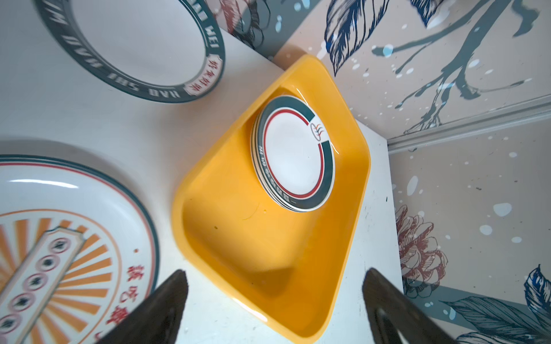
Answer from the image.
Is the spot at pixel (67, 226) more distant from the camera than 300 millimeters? No.
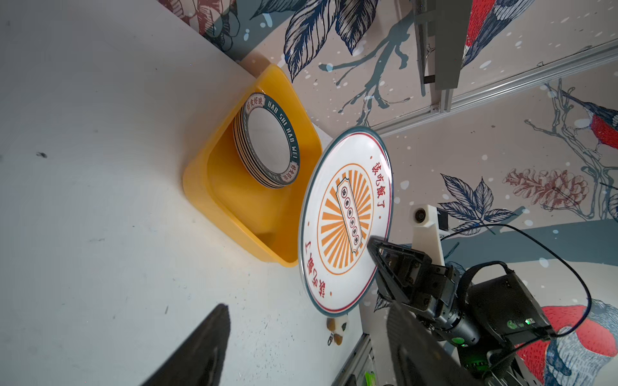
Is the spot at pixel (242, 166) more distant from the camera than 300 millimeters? Yes.
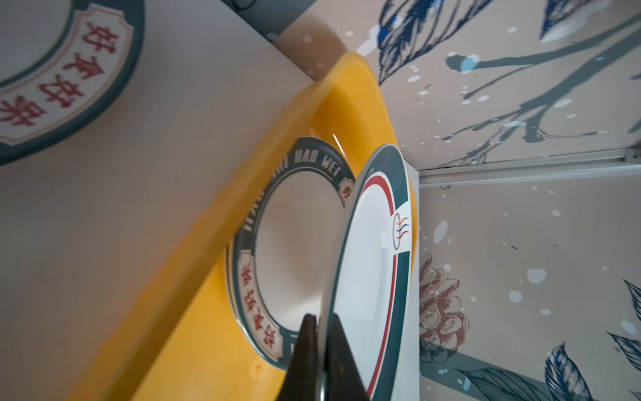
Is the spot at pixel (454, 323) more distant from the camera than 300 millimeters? Yes.
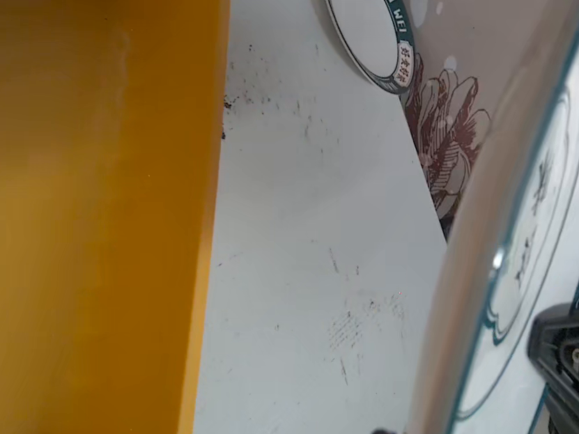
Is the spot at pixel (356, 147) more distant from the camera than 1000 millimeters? No.
